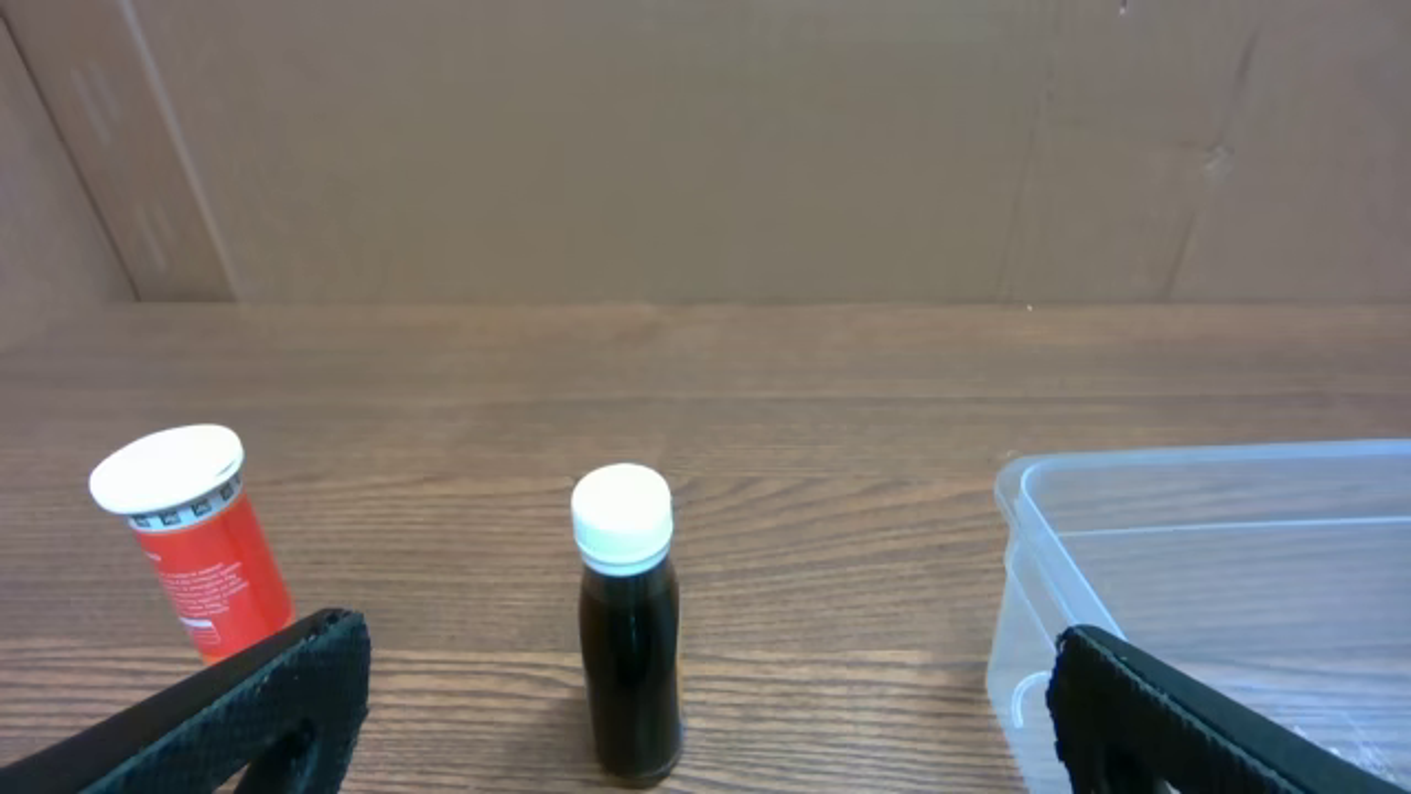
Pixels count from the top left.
Not the length, the width: how wide is the white cap at pixel (625, 492)?
Roughly 28 millimeters.
